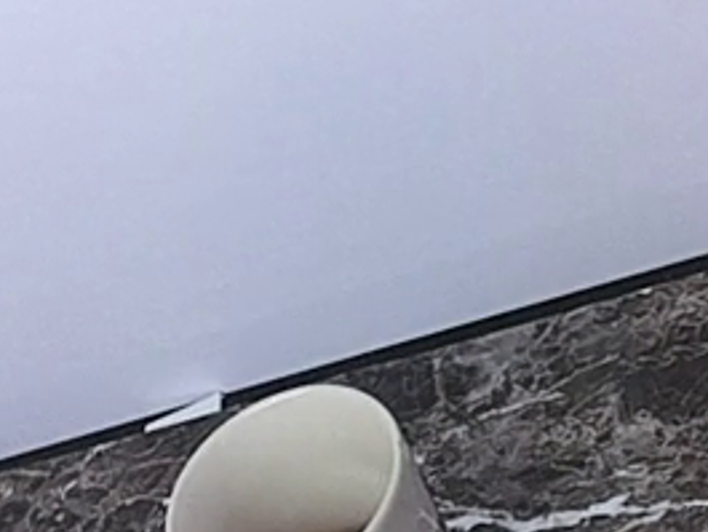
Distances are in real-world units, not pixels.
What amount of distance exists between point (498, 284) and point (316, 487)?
247mm

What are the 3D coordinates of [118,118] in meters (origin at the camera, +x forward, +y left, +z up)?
(0.503, 0.134, 0.083)

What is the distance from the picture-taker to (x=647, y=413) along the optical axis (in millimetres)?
443

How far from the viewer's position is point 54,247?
557 millimetres

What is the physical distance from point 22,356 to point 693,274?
0.449m

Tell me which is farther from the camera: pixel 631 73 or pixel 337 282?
pixel 337 282

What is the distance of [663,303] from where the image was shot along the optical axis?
0.498m

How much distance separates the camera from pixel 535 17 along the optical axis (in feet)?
1.507

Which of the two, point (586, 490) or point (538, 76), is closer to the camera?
point (586, 490)

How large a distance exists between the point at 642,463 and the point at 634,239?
0.541ft

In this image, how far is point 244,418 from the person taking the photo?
0.345 metres

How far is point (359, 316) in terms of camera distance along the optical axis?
578mm

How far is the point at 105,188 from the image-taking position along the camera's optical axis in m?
0.531

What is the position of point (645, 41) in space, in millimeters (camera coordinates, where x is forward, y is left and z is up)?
(462, -153, 122)

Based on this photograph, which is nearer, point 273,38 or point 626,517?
point 626,517

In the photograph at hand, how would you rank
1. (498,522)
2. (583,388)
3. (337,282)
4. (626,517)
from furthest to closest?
1. (337,282)
2. (583,388)
3. (498,522)
4. (626,517)

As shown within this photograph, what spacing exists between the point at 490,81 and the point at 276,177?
13.3cm

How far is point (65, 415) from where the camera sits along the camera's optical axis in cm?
64.2

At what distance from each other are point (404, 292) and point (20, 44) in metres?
0.273

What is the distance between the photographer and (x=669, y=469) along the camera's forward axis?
41.1cm

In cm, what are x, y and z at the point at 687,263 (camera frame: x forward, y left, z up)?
(53.7, -20.5, 0.3)

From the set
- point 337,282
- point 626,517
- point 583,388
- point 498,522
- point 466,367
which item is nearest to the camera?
point 626,517

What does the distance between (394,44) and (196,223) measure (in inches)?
6.34
